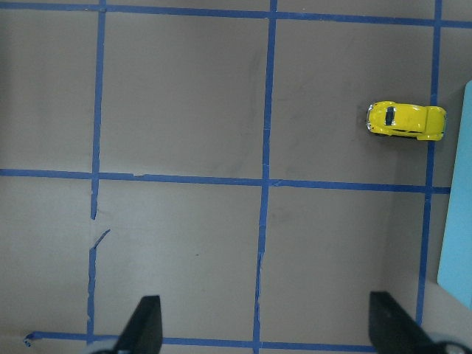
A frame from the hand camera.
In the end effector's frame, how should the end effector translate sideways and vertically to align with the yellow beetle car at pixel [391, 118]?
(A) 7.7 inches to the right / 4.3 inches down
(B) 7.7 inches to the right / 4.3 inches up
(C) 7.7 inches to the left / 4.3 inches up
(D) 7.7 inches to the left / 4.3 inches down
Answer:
(B)
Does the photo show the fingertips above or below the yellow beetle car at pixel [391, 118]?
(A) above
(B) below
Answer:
(B)
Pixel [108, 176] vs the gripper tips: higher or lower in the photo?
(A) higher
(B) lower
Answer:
(A)
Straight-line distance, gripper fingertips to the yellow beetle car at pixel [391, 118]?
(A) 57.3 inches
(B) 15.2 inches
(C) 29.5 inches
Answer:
(B)
